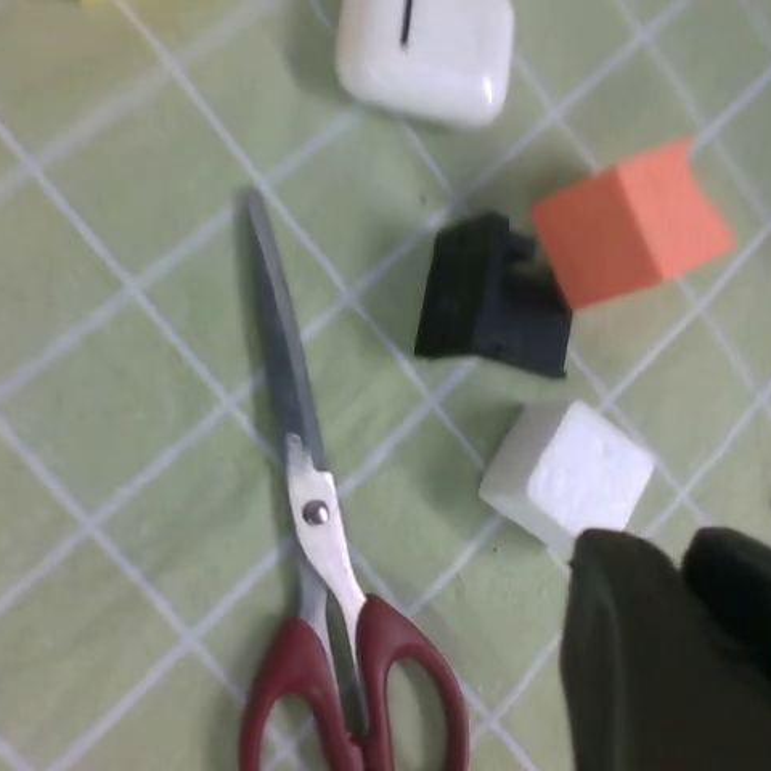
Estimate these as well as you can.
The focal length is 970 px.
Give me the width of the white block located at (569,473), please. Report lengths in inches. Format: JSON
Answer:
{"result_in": 1.6}
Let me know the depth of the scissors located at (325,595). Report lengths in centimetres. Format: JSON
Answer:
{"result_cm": 25.7}
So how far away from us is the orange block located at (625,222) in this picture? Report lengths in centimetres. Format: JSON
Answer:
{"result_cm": 24.5}
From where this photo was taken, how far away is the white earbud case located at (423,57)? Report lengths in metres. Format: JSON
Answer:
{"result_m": 0.266}
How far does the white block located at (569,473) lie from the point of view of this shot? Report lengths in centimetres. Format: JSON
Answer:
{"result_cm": 26.1}
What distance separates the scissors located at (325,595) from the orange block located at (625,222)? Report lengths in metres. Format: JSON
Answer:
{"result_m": 0.123}
